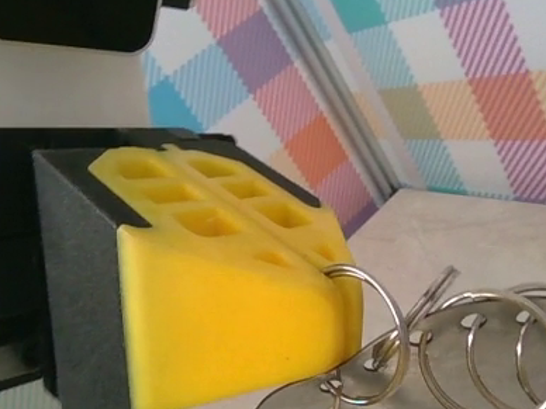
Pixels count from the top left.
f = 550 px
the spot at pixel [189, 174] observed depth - 0.119 m
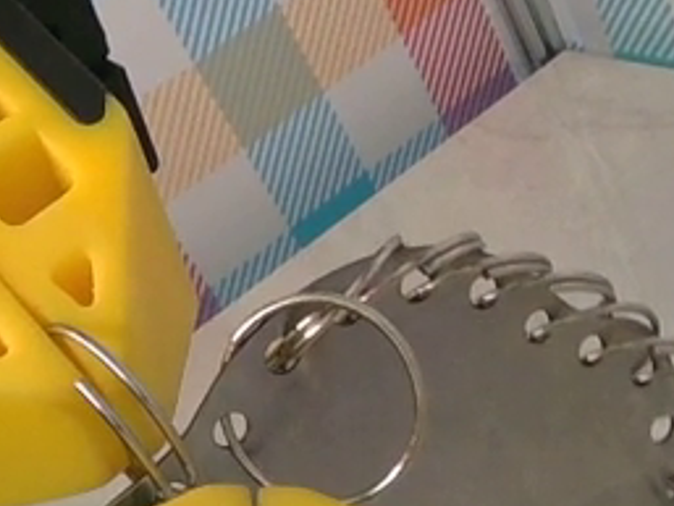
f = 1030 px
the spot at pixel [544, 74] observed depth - 0.894 m
